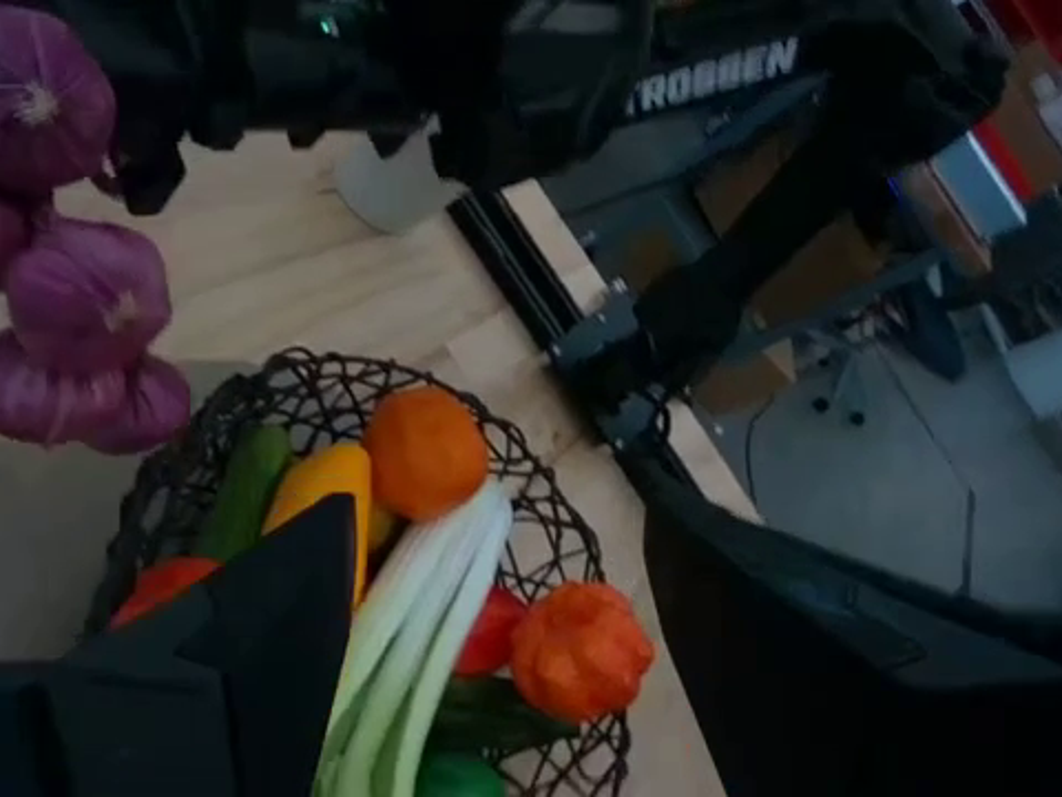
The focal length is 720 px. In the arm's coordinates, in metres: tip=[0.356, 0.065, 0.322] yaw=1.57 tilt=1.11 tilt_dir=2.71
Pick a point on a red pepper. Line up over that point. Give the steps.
Red pepper: at (485, 656)
Where the gripper would land: (3, 768)
Offset right in the image ≈ 0.215 m
Offset up in the image ≈ 0.068 m
Image right, in the arm's axes = (cos(yaw), sin(yaw)) = (cos(1.57), sin(1.57)) = (0.001, 1.000)
Image up, in the arm's axes = (-sin(yaw), cos(yaw)) = (-1.000, 0.001)
Move = offset right × image right + offset up × image up = 0.215 × (0.001, 1.000) + 0.068 × (-1.000, 0.001) = (-0.068, 0.215) m
Target = tip + move = (0.356, 0.065) + (-0.068, 0.215) = (0.288, 0.280) m
Length of the move = √((-0.068)² + 0.215²) = 0.225 m
Already lined up (within 0.02 m)? 0.225 ≥ 0.02, so no
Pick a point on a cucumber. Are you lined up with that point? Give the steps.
Cucumber: at (257, 463)
Where the gripper would land: (3, 768)
Offset right in the image ≈ 0.065 m
Offset up in the image ≈ 0.148 m
Image right, in the arm's axes = (cos(yaw), sin(yaw)) = (cos(1.57), sin(1.57)) = (0.001, 1.000)
Image up, in the arm's axes = (-sin(yaw), cos(yaw)) = (-1.000, 0.001)
Move = offset right × image right + offset up × image up = 0.065 × (0.001, 1.000) + 0.148 × (-1.000, 0.001) = (-0.148, 0.065) m
Target = tip + move = (0.356, 0.065) + (-0.148, 0.065) = (0.208, 0.130) m
Length of the move = √((-0.148)² + 0.065²) = 0.162 m
Lined up (within 0.02 m)? 0.162 ≥ 0.02, so no
